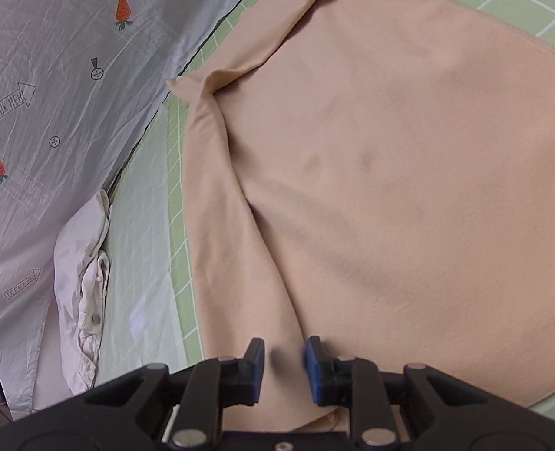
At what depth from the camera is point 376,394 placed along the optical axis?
0.068m

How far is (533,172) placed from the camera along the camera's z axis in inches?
3.99

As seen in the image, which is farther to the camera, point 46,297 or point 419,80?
point 46,297

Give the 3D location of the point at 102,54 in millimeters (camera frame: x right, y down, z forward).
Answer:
(-342, -348, 503)

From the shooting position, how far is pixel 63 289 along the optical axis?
0.646 meters

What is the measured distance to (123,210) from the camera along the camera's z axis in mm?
563

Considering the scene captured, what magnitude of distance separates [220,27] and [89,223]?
49.0 cm

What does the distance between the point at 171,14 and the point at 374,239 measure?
580 millimetres

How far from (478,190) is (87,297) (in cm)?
59.7

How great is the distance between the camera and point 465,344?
0.103 metres

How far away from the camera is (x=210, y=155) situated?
0.267m

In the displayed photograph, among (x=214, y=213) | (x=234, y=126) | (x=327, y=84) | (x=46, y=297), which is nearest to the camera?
(x=327, y=84)

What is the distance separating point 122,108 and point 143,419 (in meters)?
0.692

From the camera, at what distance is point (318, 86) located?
0.713 ft

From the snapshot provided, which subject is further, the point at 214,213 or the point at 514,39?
the point at 214,213

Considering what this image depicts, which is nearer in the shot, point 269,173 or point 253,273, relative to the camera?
point 253,273

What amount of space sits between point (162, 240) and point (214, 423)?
13.00 inches

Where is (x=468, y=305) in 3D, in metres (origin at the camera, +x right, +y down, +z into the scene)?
(0.075, 0.029, 0.108)

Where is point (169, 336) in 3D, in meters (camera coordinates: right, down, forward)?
(-0.106, 0.105, 0.288)

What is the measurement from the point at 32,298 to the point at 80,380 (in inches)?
13.30

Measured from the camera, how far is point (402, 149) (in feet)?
0.501

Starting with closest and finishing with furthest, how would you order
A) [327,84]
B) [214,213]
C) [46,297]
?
1. [327,84]
2. [214,213]
3. [46,297]

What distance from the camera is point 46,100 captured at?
20.31 inches
